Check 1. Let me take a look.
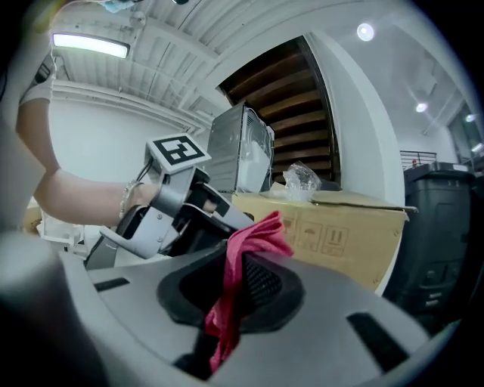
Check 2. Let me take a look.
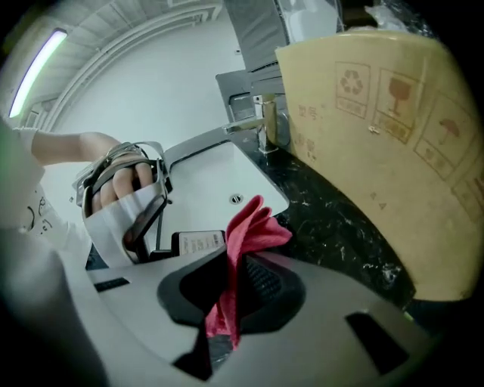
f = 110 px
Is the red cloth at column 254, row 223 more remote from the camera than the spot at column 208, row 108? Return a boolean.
false
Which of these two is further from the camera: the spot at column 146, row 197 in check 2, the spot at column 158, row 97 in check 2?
the spot at column 158, row 97 in check 2
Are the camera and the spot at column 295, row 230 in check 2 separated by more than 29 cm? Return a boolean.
false
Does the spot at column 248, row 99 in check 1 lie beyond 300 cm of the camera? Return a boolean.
false
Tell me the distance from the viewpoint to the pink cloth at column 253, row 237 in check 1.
10.4 cm
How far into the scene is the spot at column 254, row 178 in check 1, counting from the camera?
90.3 cm
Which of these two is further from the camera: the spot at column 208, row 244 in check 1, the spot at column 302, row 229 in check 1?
the spot at column 302, row 229 in check 1
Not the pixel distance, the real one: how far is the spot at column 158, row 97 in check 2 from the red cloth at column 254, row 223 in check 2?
242.4 cm
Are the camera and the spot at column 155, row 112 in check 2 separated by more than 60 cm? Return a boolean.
true
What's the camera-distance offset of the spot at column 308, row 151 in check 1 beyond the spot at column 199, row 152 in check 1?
147.4 cm
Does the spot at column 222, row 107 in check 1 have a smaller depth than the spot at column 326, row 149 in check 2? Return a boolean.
false
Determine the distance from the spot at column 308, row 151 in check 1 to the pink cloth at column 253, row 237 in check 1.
204.5 cm
